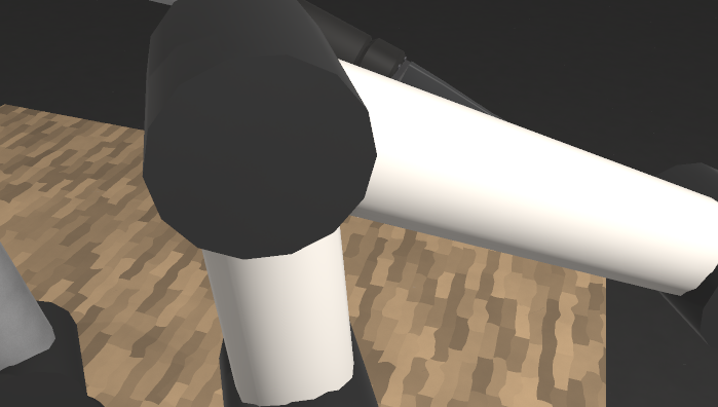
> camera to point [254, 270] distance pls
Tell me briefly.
12.0 inches, roughly.
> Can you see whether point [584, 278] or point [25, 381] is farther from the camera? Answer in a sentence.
Point [584, 278] is farther.
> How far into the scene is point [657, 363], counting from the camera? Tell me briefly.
About 63.3 inches from the camera.
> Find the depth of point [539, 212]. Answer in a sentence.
It's roughly 13.6 inches from the lens.
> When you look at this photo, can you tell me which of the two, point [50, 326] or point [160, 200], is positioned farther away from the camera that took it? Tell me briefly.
Looks like point [50, 326].
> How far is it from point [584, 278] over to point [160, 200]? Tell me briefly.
Around 26.6 inches, point to point.
